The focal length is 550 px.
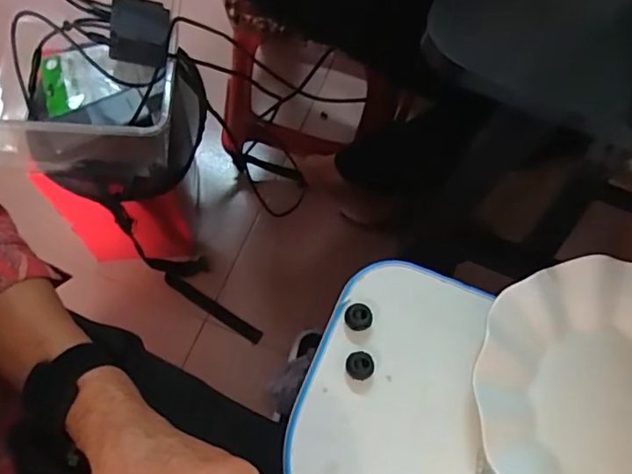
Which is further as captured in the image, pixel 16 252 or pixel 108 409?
pixel 16 252

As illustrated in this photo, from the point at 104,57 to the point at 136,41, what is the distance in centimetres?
5.3

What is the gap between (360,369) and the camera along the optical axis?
0.34 meters

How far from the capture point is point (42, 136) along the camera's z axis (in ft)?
2.21

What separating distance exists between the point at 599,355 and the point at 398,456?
148mm

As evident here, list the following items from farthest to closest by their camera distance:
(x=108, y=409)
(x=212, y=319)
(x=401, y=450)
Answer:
1. (x=212, y=319)
2. (x=401, y=450)
3. (x=108, y=409)

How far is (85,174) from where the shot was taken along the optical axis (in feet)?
2.35

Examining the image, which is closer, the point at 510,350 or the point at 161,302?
the point at 510,350

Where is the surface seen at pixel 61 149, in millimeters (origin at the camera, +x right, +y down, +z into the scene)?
(-324, -110, 682)

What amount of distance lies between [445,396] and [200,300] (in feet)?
2.44

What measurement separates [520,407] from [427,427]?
59 millimetres

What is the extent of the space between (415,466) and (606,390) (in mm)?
134

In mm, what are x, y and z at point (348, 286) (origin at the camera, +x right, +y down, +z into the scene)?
(21, 34, 371)

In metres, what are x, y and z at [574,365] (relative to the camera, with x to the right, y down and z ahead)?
(0.166, 0.084, 0.361)

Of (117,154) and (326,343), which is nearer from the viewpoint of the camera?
(326,343)

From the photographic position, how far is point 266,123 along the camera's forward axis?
1.04 metres

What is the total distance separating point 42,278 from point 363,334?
21.6 cm

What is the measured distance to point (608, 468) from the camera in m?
0.34

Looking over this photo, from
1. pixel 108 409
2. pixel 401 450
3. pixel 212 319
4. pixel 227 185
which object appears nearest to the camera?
pixel 108 409

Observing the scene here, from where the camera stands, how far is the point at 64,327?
12.63 inches

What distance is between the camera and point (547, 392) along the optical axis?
35.1cm

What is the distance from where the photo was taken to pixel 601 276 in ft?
1.24

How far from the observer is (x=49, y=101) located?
0.78 m
